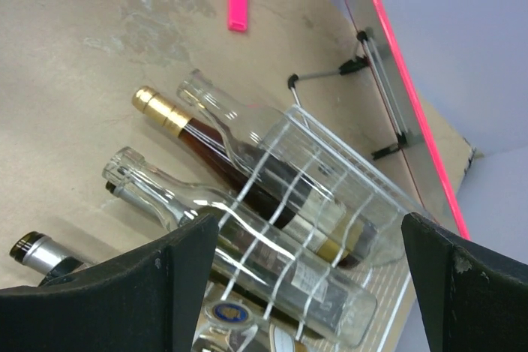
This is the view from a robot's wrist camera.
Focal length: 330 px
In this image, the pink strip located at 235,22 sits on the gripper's left.
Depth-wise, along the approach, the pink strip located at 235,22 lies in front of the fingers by 38.0 cm.
